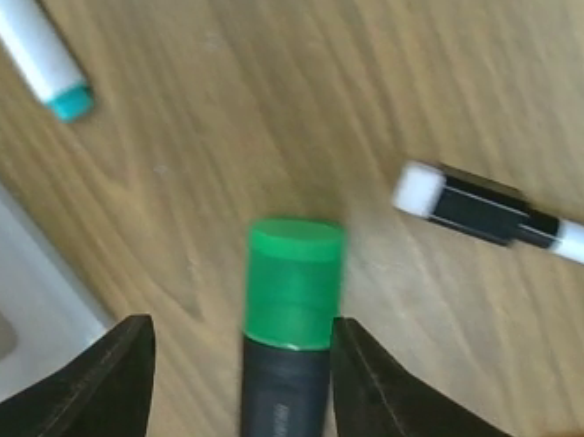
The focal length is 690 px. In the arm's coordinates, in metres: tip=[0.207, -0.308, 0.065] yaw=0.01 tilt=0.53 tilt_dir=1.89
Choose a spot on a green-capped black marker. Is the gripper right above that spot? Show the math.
Green-capped black marker: pixel (295, 261)
Where the gripper would land: (269, 270)
Offset right in the picture ≈ 0.007 m
Offset up in the picture ≈ 0.003 m
Picture right, in the arm's axes = (cos(yaw), sin(yaw)) = (cos(0.01), sin(0.01)) = (1.000, 0.010)
Picture up, in the arm's axes = (-sin(yaw), cos(yaw)) = (-0.010, 1.000)
Move = offset right × picture right + offset up × picture up = 0.007 × (1.000, 0.010) + 0.003 × (-0.010, 1.000) = (0.007, 0.003) m
New position = tip + move = (0.207, -0.308) + (0.007, 0.003) = (0.214, -0.305) m
Length of the move = √(0.007² + 0.003²) = 0.008 m
Lined up (within 0.02 m)? 0.008 < 0.02, so yes
